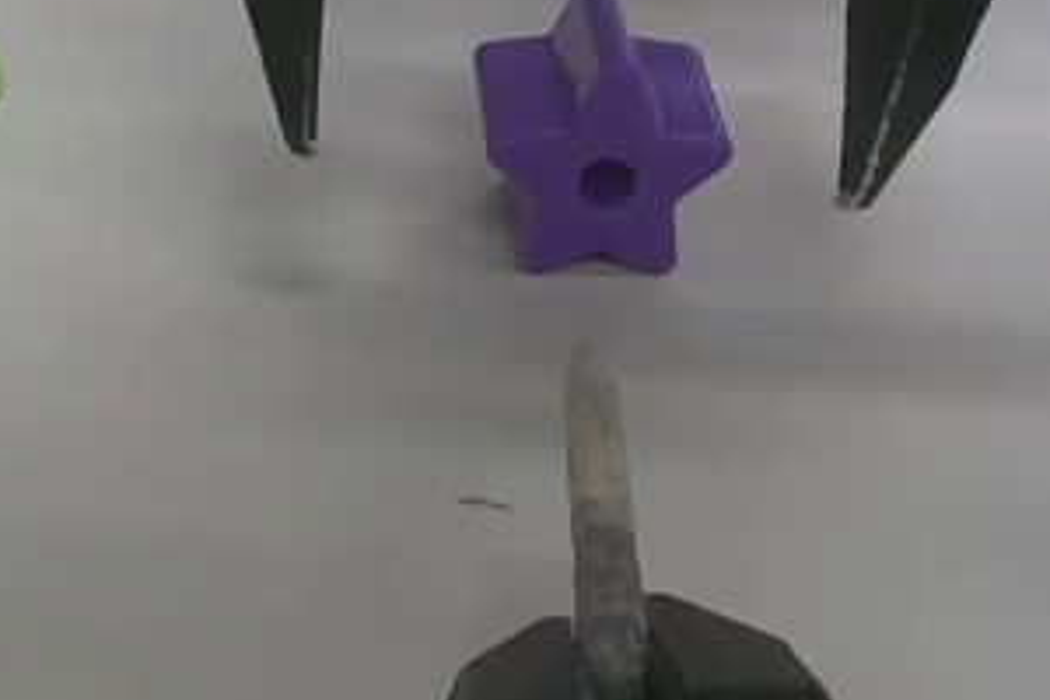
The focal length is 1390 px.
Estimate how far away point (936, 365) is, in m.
0.180
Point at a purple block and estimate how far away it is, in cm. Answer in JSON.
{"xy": [600, 127], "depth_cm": 17.8}
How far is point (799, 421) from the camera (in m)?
0.170
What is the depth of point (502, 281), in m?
0.190
